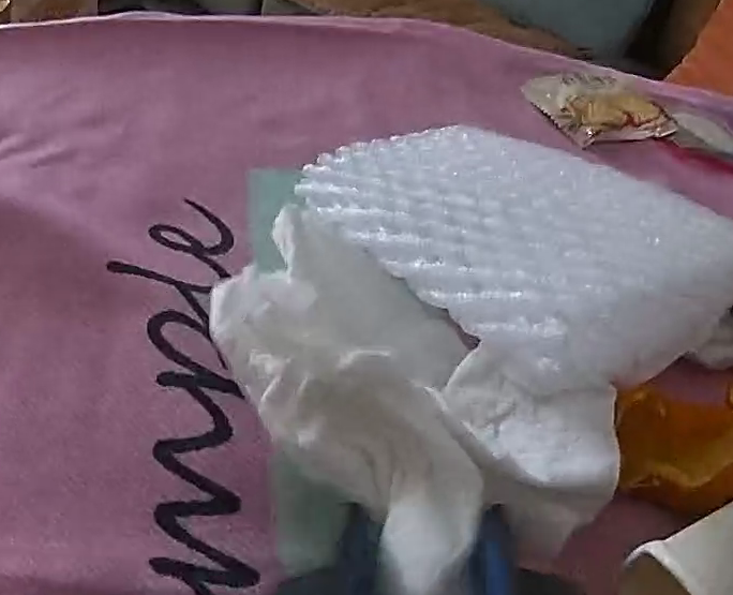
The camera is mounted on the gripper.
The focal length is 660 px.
the spot at x=435, y=166 depth value (mm) ... 155
the spot at x=498, y=47-the spot at x=215, y=206 closer to camera ... spot at x=215, y=206
the spot at x=150, y=348 z distance from camera (mm) ... 143
